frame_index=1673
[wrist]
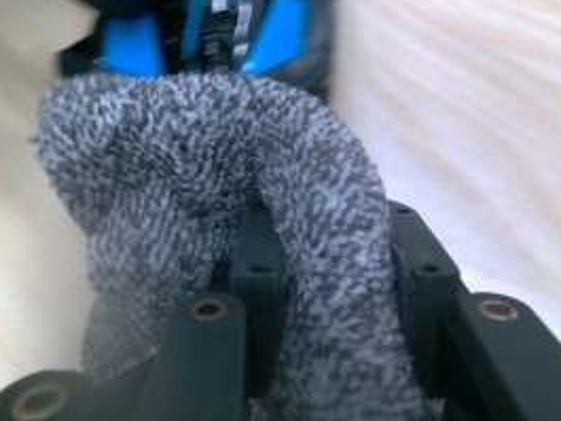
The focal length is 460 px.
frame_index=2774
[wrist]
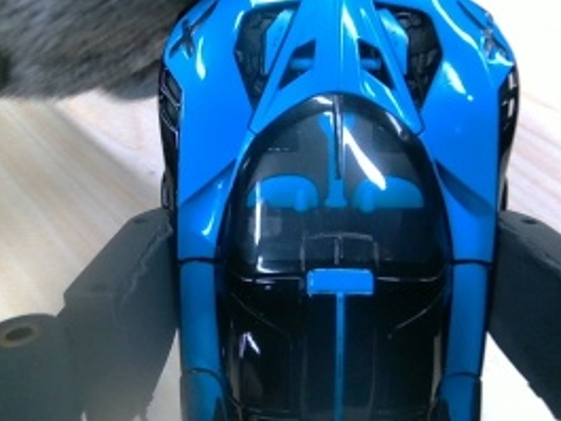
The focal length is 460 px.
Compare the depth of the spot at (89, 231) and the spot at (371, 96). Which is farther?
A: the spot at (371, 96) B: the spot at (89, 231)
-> B: the spot at (89, 231)
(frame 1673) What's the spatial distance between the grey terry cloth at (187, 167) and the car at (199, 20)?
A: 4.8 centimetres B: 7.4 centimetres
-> A: 4.8 centimetres
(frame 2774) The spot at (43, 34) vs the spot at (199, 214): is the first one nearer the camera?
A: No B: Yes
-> A: No
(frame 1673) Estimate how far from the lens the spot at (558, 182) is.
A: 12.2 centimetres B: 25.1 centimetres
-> A: 12.2 centimetres
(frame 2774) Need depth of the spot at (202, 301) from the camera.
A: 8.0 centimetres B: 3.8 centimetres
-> A: 8.0 centimetres
